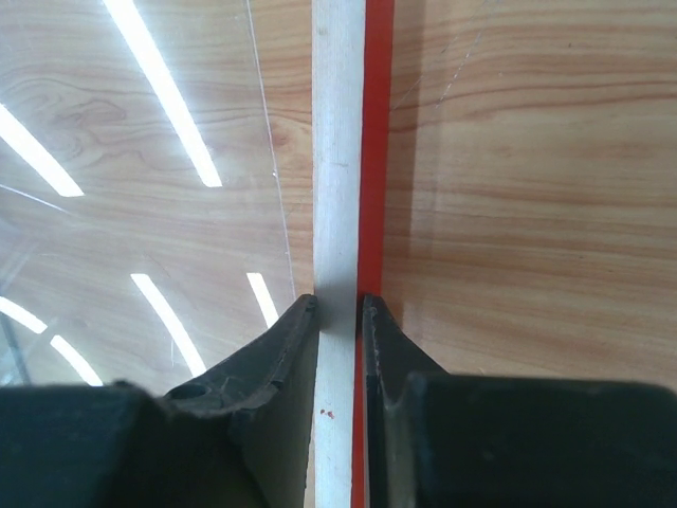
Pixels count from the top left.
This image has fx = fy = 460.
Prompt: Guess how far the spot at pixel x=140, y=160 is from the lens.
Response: 0.201 m from the camera.

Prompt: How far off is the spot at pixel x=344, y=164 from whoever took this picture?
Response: Approximately 0.130 m.

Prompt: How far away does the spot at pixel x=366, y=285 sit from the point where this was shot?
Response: It's 0.146 m away.

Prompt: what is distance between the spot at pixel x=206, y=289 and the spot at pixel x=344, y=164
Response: I get 0.104 m.

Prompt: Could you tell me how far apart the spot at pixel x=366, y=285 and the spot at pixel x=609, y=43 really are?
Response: Estimated: 0.092 m.

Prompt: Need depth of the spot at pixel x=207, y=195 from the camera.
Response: 0.187 m from the camera.

